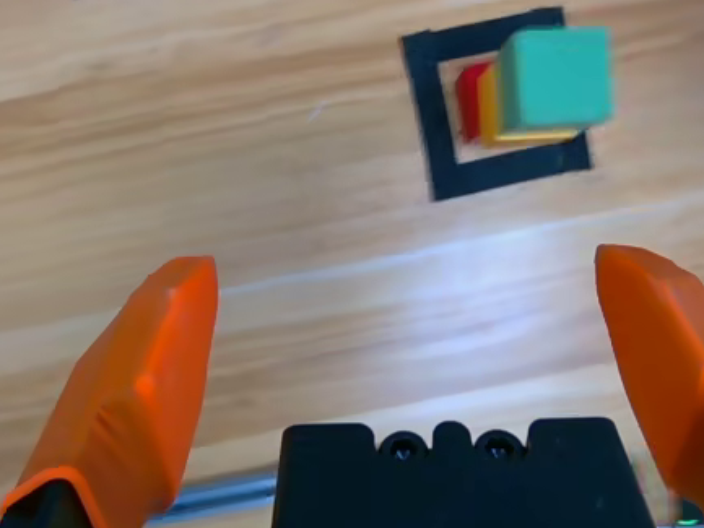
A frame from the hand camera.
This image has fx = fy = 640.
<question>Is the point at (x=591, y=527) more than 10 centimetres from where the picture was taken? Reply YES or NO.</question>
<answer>NO.</answer>
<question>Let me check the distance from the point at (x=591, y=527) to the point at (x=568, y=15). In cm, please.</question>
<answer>Around 37.9 centimetres, point to point.</answer>
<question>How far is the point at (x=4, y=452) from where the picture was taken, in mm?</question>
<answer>The camera is 402 millimetres from the point at (x=4, y=452).</answer>
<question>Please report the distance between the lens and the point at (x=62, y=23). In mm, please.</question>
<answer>The point at (x=62, y=23) sits about 387 millimetres away.</answer>
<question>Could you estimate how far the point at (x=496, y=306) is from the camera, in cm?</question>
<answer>The camera is 39.2 centimetres from the point at (x=496, y=306).</answer>
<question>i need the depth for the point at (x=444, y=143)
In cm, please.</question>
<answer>It's 38.7 centimetres away.</answer>
